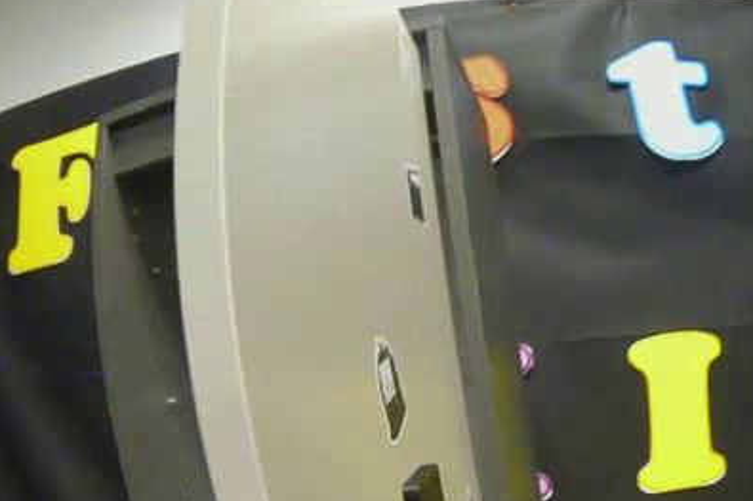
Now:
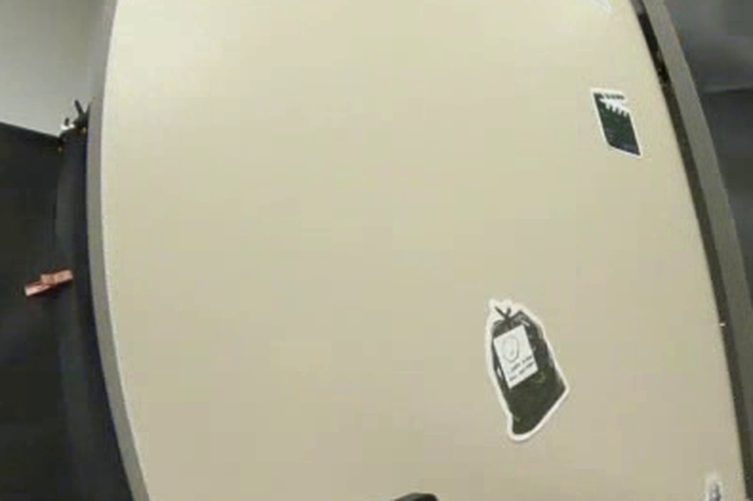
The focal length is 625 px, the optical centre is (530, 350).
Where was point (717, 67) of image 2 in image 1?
[547, 114]
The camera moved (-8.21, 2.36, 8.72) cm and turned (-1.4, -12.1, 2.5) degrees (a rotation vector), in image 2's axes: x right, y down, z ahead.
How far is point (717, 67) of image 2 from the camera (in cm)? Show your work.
Match in image 1: (547, 114)
Lens distortion: too large to triangulate
Depth by eye ≈ 86.6 cm
